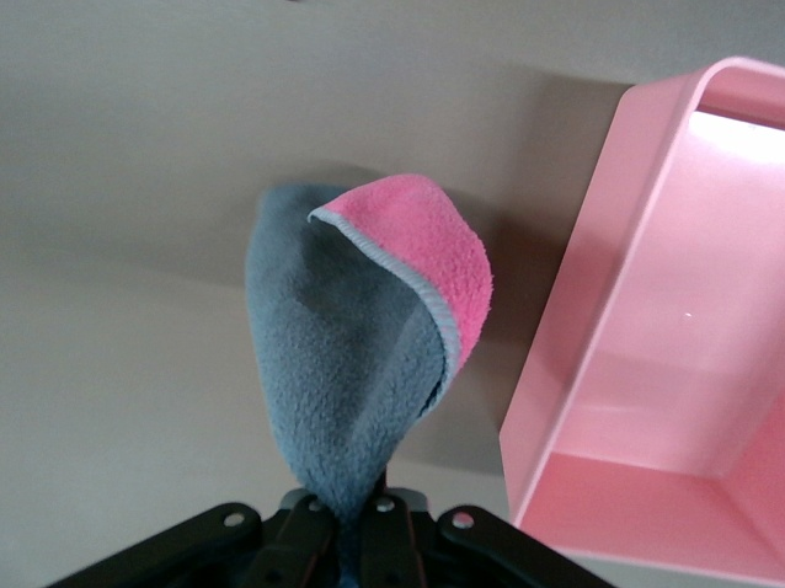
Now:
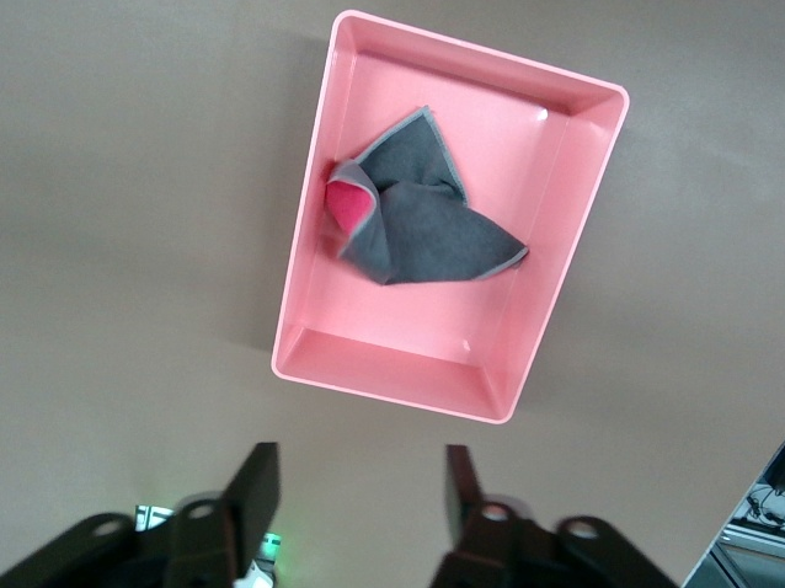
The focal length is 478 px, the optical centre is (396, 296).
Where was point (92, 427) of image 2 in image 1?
hidden
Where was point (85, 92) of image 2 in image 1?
[228, 163]
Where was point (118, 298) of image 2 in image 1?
[263, 417]
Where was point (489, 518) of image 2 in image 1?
on the gripper
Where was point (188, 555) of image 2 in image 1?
on the gripper
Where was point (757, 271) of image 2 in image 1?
out of view
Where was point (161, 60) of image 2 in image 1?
[340, 114]
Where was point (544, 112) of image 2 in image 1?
out of view
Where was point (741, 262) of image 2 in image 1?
out of view
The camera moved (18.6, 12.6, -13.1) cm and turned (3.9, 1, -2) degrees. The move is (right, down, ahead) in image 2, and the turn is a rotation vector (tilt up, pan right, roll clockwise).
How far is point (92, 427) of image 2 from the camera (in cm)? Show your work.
In image 1: hidden, so can't triangulate
Depth ≈ 58.7 cm
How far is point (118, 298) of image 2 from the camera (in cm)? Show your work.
In image 1: (263, 417)
Lens distortion: small
Without the rotation = (263, 417) rotated by (-3.9, -1, 2) degrees = (246, 448)
Shift in y = 448 - 298 = 150 px
Pixels from centre = 448 - 296 = 152 px
Depth = (focal length × move down - pixels from centre × move ahead) / shift = (478 × 12.6 - 152 × (-13.1)) / 150 = (6022.8 - (-1991.2)) / 150 = 8014 / 150 = 53.4 cm
